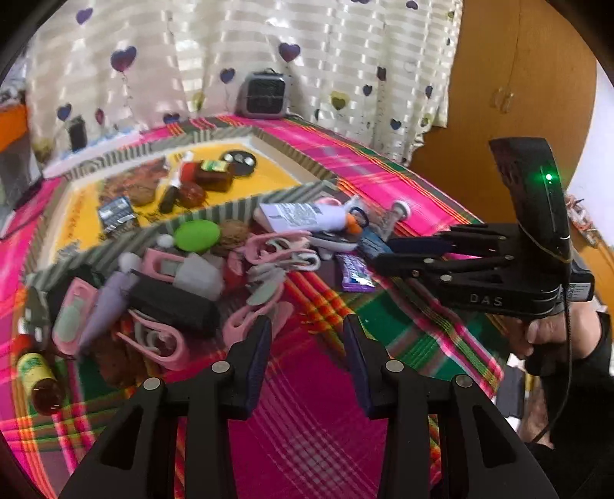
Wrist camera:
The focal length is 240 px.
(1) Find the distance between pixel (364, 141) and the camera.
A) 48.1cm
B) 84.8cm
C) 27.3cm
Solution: B) 84.8cm
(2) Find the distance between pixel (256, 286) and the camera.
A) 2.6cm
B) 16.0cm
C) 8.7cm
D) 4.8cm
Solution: B) 16.0cm
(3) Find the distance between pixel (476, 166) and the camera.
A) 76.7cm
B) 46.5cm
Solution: A) 76.7cm
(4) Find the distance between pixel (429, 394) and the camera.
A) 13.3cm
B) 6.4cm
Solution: B) 6.4cm
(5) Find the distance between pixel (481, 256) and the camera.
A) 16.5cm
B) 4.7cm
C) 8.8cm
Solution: A) 16.5cm
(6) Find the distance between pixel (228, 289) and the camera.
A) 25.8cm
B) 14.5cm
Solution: B) 14.5cm
